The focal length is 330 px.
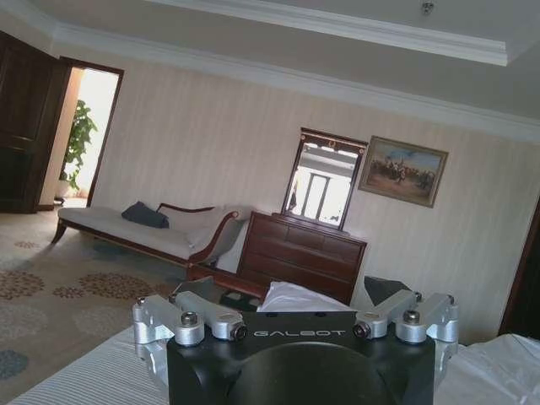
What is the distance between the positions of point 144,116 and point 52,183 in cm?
173.3

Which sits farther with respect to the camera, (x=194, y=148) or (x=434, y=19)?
(x=194, y=148)

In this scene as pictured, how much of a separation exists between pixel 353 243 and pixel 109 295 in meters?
2.13

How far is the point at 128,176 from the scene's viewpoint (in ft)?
13.11

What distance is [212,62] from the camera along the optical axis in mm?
3820

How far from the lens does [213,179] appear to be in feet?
12.62

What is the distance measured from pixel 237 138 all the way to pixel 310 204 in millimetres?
1116

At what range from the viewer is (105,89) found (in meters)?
4.38

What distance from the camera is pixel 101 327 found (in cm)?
206.6

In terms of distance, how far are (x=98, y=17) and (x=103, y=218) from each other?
2174 mm

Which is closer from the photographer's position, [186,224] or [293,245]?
[293,245]

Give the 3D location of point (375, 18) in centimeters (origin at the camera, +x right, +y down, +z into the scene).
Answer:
(80.3, -147.5, 257.5)

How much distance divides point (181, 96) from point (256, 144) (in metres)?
1.08

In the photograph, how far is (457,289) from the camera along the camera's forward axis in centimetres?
340.9

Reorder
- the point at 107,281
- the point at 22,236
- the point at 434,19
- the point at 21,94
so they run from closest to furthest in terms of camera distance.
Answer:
the point at 434,19 < the point at 107,281 < the point at 22,236 < the point at 21,94

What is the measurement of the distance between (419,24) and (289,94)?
4.998 ft

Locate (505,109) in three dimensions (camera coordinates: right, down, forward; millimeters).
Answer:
(2278, -961, 3234)

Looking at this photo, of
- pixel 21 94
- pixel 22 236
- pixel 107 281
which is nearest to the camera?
pixel 107 281

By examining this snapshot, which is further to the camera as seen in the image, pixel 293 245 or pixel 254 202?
pixel 254 202

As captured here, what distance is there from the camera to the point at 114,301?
2457mm

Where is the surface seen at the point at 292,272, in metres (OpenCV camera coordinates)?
(0.193, 0.627, 3.242)

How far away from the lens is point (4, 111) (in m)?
3.64

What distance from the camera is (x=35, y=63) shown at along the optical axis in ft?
12.49
